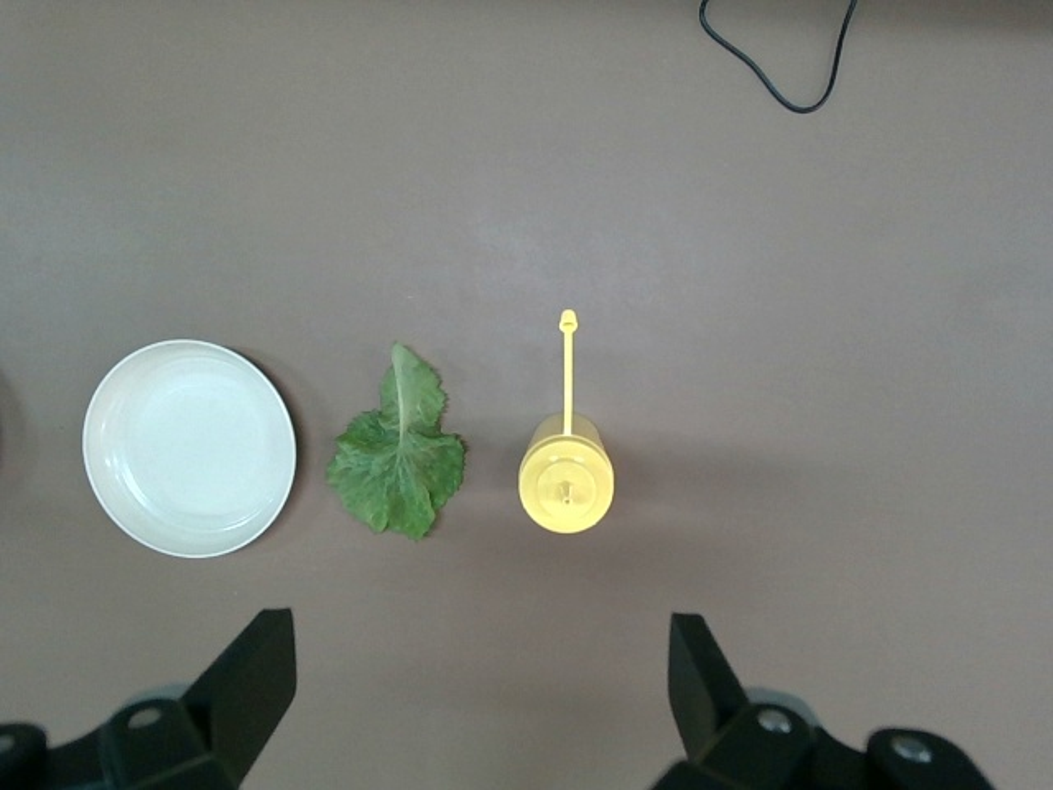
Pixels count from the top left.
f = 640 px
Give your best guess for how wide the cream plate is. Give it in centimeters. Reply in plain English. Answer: Maybe 19.7 centimeters.
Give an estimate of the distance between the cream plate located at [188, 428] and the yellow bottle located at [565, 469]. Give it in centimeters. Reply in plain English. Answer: Approximately 38.5 centimeters.
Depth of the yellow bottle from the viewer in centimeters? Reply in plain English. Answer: I'd estimate 40.5 centimeters.
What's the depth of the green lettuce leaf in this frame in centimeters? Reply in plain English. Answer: Somewhere near 56.6 centimeters.
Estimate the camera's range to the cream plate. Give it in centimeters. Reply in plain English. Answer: 58.6 centimeters.
